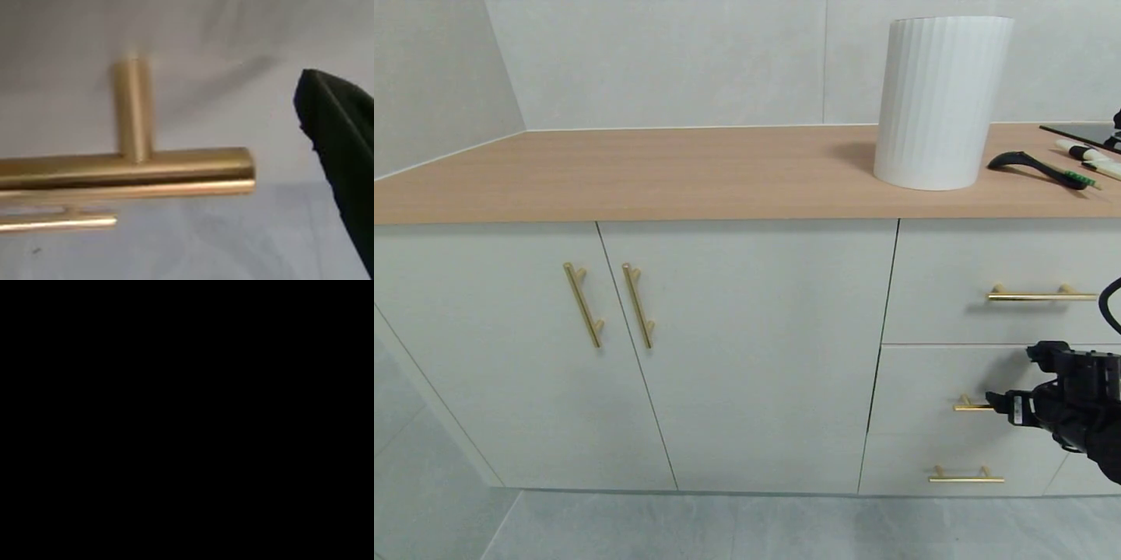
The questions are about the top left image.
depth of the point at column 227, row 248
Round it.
Around 56 centimeters.
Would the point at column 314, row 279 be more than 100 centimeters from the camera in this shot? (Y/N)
N.
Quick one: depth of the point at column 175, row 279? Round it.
Around 54 centimeters.
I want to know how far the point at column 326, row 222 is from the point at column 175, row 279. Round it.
Around 16 centimeters.
